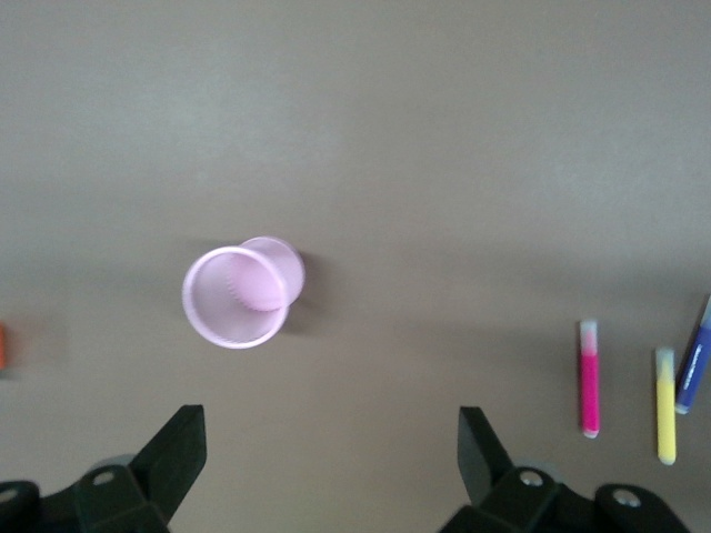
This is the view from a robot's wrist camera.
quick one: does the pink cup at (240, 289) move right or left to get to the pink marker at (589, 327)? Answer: Right
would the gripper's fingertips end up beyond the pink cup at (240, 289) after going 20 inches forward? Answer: Yes
